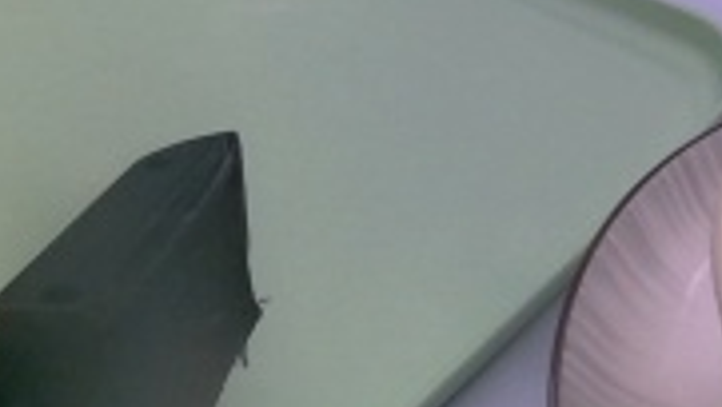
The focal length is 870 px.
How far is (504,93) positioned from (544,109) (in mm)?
16

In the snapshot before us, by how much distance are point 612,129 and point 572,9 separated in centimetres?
6.3

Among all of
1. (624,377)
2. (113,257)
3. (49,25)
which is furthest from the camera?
(49,25)

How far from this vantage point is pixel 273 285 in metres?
0.243

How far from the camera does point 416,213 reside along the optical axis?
0.248m

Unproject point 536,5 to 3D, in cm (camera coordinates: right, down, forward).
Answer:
(6.3, -7.0, 29.9)

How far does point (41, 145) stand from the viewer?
0.310 metres

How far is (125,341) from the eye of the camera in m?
0.072

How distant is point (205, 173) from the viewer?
89 millimetres

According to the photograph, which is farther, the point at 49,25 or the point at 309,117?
the point at 49,25

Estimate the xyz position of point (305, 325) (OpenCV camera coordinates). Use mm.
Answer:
(-13, 31, 231)

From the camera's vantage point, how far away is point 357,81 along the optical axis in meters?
0.295

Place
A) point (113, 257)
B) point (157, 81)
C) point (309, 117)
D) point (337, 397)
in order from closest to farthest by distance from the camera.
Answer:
point (113, 257), point (337, 397), point (309, 117), point (157, 81)

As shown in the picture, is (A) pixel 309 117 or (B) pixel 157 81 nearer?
(A) pixel 309 117

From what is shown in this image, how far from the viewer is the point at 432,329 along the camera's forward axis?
0.220m

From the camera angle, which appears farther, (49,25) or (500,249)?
(49,25)

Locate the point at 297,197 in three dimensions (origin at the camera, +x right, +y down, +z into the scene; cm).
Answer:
(-1.8, -0.2, 26.4)

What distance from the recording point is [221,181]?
89 millimetres

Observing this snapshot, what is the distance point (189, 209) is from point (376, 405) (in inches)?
5.36

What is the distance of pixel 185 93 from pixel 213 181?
231mm

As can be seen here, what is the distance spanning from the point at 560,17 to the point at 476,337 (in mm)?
131

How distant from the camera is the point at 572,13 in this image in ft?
0.960

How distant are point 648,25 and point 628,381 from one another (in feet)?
0.453
